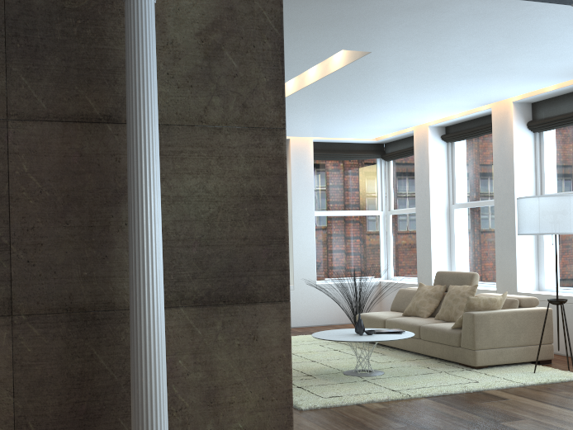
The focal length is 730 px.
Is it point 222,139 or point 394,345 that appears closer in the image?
point 222,139

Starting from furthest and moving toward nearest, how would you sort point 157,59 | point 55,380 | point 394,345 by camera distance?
point 394,345
point 157,59
point 55,380

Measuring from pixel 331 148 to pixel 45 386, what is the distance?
8.95 m

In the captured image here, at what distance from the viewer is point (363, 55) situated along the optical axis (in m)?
6.65

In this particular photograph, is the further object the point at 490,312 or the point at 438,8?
the point at 490,312

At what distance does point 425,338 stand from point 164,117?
16.8ft

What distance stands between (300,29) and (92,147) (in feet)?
8.05

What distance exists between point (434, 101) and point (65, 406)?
637cm

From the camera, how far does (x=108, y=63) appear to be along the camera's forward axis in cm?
392

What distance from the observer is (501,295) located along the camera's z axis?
7738 millimetres

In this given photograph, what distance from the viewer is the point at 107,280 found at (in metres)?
3.86

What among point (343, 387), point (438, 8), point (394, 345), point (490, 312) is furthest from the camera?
point (394, 345)

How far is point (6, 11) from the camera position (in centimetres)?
373

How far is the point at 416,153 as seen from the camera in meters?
11.1

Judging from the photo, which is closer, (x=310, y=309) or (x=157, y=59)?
(x=157, y=59)

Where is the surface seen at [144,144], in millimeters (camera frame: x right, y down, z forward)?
(-712, -352, 3667)

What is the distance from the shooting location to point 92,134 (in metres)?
3.87

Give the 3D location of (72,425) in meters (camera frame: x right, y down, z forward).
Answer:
(-1.12, 1.10, 3.75)

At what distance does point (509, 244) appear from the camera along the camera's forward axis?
9176 mm

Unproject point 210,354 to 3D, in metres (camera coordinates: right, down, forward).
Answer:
(-0.43, 0.78, 4.05)

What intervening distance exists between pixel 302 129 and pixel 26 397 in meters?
7.54

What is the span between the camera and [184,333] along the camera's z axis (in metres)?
4.00

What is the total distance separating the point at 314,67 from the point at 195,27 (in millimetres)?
3652
